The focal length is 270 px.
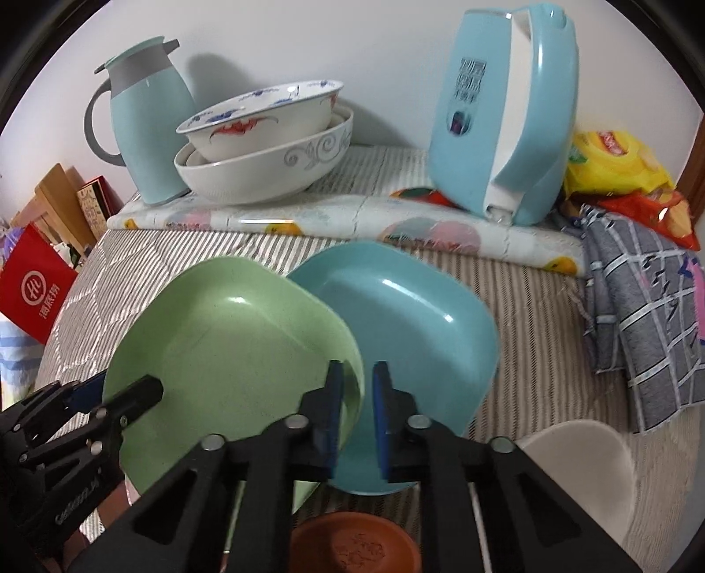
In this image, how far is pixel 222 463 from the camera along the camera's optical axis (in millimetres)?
55

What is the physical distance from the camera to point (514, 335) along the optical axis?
6.94 inches

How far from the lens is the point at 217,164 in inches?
6.82

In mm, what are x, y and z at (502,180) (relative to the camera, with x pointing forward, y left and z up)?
(169, -109, 91)

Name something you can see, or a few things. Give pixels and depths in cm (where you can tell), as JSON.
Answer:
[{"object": "pale green square plate", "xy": [221, 344], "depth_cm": 14.7}, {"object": "white bowl", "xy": [265, 173], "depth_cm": 19.1}, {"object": "fruit-print mat", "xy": [308, 220], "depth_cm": 21.6}, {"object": "white dish", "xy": [581, 463]}, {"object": "checked cloth", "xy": [651, 318]}, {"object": "light blue square plate", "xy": [405, 318], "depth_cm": 17.9}]

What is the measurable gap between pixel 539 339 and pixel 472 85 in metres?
0.21

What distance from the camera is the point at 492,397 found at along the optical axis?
0.508ft

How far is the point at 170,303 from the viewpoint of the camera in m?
0.14

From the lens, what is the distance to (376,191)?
265 mm

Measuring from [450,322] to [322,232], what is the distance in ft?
0.41

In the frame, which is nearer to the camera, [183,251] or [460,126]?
[460,126]

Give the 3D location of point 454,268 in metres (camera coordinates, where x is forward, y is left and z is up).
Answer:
(0.210, -0.078, 0.026)

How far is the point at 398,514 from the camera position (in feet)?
0.40

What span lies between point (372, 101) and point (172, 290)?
316 millimetres

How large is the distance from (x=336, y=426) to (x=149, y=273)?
27.6cm

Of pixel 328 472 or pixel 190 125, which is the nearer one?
pixel 328 472

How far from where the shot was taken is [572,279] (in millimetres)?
198

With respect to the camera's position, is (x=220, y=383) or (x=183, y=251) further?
(x=183, y=251)
